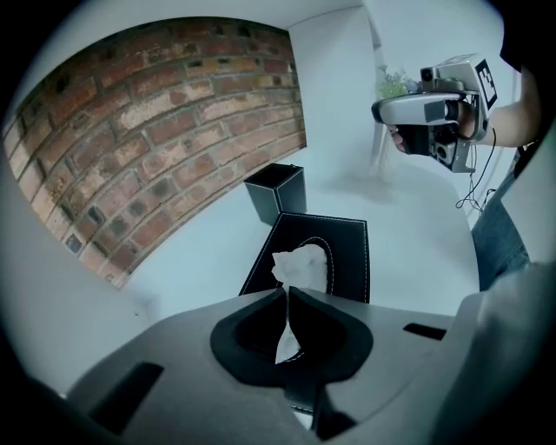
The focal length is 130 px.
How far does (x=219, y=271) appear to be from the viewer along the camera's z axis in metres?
0.23

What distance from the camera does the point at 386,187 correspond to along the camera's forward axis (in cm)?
32.9

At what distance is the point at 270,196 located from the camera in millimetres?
220

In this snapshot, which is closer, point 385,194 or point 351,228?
point 351,228

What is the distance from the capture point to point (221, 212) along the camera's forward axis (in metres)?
0.29

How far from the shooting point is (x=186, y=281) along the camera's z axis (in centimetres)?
21.4

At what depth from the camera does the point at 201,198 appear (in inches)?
12.66

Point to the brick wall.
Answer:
(156, 131)

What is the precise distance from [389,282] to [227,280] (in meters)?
0.28

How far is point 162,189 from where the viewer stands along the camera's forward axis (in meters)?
0.24

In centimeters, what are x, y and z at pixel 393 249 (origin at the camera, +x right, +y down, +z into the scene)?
(22.2, 5.1, 21.2)

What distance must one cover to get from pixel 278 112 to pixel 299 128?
0.13 meters

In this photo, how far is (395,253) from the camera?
204 millimetres

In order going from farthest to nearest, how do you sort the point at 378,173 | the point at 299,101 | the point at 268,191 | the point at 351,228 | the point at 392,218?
the point at 299,101, the point at 378,173, the point at 392,218, the point at 268,191, the point at 351,228

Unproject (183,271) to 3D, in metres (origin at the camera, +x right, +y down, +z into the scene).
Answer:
(-0.200, 0.099, 0.225)

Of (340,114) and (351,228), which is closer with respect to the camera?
(351,228)

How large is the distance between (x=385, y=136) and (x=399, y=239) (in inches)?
10.69

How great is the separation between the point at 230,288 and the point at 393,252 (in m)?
0.31
